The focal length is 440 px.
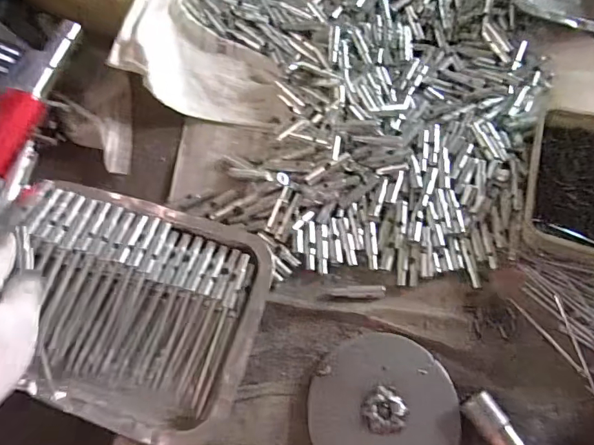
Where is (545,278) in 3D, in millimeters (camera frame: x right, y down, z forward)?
(253, 56, 440)

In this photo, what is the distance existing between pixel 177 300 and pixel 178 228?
6.8 cm

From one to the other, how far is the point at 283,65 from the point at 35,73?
0.263 metres

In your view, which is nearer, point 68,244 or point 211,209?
point 68,244

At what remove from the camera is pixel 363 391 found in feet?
1.265

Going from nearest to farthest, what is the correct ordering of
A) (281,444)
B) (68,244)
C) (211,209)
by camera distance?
(281,444) → (68,244) → (211,209)

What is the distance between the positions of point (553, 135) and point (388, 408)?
0.356m

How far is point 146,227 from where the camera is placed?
0.425 meters

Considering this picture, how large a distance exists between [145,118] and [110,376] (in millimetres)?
276

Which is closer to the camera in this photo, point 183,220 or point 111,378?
point 111,378

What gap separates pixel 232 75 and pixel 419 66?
0.233 m

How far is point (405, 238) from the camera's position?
0.443m

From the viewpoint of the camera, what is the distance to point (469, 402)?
0.377 meters

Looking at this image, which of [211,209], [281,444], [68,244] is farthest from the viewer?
[211,209]

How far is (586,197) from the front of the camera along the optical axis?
464 mm

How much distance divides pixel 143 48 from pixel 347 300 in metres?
0.337

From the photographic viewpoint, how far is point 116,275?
41.0 centimetres

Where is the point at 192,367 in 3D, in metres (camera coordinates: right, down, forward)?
(-0.087, 0.121, 0.390)

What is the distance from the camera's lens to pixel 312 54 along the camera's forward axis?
543 millimetres

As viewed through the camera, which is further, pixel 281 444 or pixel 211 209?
pixel 211 209

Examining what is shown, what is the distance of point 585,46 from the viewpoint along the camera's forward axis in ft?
1.823

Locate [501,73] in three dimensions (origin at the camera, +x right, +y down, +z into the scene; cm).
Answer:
(25.8, -18.9, 53.3)

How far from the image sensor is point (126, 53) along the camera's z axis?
472 mm
